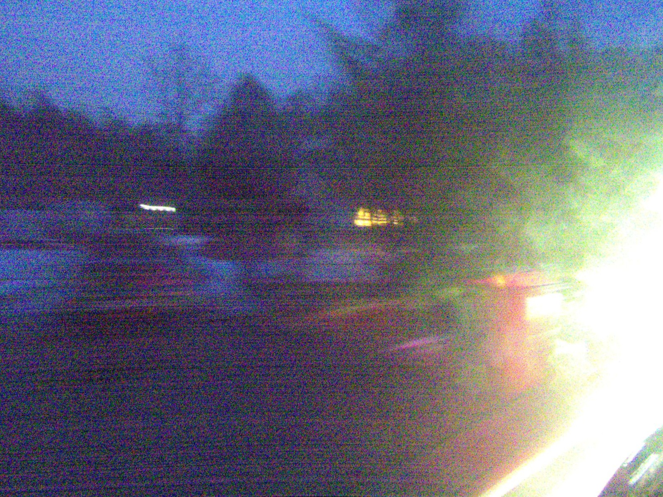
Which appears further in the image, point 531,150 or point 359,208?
point 531,150

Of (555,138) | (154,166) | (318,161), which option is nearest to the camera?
(318,161)

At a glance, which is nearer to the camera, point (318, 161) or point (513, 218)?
point (318, 161)

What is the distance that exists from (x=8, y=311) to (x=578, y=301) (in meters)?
10.1

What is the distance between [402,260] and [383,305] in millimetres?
1581

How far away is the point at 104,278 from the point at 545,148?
12.5 m

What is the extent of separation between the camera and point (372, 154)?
293 inches

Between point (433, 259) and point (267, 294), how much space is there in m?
3.45

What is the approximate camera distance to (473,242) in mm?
9600

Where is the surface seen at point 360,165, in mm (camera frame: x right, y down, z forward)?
(490, -1357, 6997)

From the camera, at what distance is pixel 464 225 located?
9.21 metres

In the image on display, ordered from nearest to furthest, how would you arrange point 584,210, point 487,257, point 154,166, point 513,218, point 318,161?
1. point 318,161
2. point 487,257
3. point 513,218
4. point 584,210
5. point 154,166

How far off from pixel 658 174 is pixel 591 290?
1433cm

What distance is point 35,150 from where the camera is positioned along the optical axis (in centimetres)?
4076

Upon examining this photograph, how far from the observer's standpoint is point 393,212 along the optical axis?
25.0 feet

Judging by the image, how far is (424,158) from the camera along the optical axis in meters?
7.69

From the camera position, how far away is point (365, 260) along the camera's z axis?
7.72m

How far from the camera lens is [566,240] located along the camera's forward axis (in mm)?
13073

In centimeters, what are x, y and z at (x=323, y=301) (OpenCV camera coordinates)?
(-14, 84, 675)

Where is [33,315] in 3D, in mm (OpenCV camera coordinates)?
(-4677, 1019, 6320)

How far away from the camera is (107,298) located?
17.2 feet

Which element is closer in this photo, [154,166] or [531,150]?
[531,150]

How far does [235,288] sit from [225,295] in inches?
34.8
